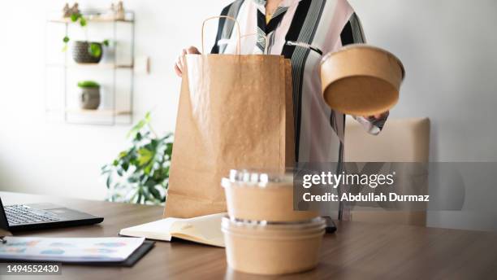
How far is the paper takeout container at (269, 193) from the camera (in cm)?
75.2
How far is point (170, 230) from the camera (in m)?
0.97
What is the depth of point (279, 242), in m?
0.77
